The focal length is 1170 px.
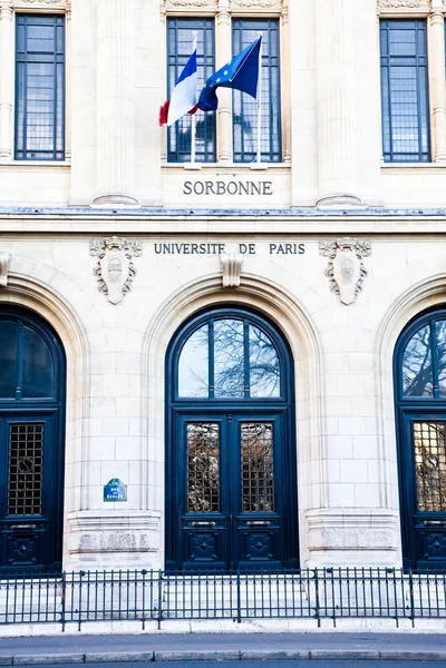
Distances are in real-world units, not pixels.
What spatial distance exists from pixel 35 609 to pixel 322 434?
7220mm

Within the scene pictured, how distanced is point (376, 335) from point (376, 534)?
175 inches

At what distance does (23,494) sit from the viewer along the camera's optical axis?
26.0 m

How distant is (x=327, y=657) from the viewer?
18.6m

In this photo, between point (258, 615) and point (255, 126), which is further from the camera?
point (255, 126)

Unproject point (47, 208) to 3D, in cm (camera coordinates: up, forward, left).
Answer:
(280, 2614, 392)

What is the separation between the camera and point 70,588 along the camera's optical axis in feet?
77.5

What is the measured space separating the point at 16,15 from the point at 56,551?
41.3 ft

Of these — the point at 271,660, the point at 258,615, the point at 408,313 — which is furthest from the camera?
the point at 408,313

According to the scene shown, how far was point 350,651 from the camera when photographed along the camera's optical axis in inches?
736

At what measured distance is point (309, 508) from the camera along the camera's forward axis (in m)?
25.8

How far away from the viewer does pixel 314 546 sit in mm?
25172

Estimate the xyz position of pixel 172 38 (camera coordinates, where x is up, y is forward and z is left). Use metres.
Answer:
(7.08, 27.97, 1.21)

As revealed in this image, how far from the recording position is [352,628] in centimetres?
2116

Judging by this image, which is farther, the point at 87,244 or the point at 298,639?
the point at 87,244

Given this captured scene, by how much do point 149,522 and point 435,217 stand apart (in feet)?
30.7

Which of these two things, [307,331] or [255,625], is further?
[307,331]

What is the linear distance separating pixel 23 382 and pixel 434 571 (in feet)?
32.5

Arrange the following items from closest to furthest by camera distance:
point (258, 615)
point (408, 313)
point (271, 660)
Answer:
point (271, 660) < point (258, 615) < point (408, 313)

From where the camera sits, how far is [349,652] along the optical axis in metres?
18.7

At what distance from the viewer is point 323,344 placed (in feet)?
85.7

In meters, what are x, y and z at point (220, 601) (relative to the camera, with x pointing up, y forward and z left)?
(-5.31, 23.19, 0.06)

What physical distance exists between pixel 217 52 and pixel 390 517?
1156 centimetres
